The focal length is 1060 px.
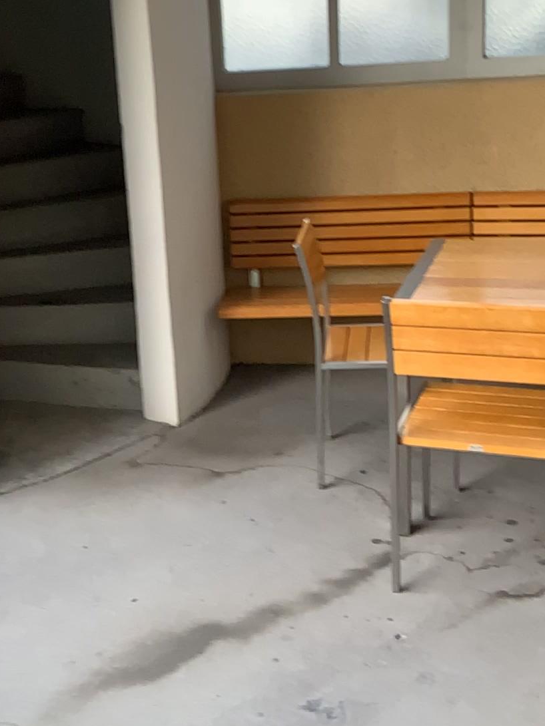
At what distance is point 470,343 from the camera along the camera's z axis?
8.85 feet

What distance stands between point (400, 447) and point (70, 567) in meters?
1.03

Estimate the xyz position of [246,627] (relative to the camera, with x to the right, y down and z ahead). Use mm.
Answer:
(-71, 688, 2829)

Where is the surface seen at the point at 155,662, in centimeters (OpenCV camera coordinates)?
(-29, 74, 269)

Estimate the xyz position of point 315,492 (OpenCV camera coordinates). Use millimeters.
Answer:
(145, 433, 3617)

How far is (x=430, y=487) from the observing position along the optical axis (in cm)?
352

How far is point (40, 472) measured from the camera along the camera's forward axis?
3856 millimetres

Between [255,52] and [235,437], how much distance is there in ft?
5.70

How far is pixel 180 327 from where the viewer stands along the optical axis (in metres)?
4.28

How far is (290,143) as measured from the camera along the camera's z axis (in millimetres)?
4571

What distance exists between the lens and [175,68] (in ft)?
13.7

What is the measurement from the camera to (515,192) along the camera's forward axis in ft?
14.7

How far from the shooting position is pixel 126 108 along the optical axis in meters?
3.88

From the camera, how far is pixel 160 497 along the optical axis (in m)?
3.61

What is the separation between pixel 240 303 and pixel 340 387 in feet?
1.91
